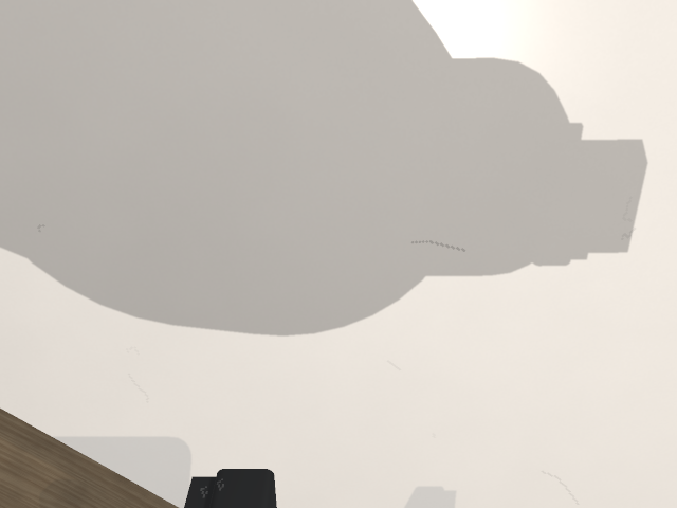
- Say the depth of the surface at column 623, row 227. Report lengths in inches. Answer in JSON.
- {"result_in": 6.7}
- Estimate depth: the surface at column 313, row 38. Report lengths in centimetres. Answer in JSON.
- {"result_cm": 14.9}
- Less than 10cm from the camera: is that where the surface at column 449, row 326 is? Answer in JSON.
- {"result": false}
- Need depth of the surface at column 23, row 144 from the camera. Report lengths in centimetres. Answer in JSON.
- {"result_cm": 16.1}
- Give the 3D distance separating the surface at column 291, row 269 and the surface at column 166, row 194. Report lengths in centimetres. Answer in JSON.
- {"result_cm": 3.7}
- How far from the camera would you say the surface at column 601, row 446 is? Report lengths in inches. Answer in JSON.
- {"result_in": 8.1}
